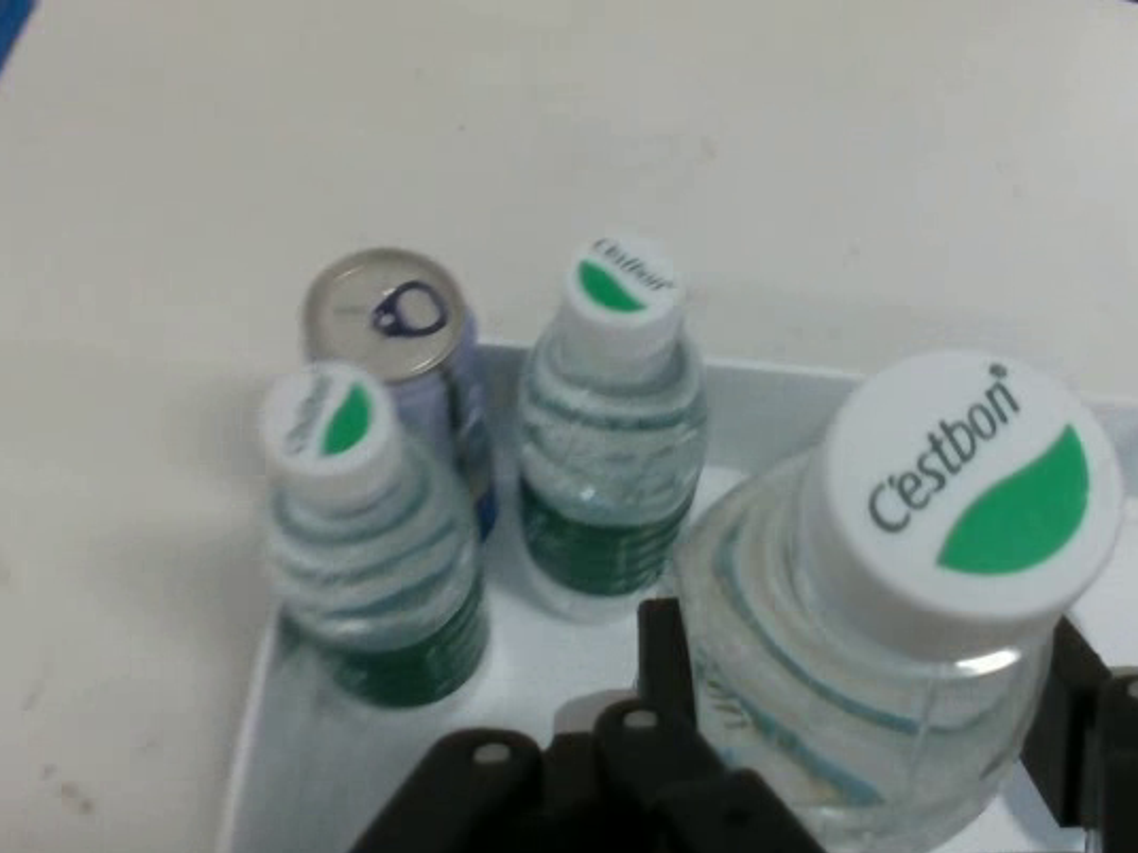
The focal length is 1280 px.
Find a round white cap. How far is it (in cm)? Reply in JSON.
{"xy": [962, 486], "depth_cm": 14.3}
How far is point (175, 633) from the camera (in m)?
0.47
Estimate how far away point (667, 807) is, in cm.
11.8
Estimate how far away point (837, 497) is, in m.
0.14
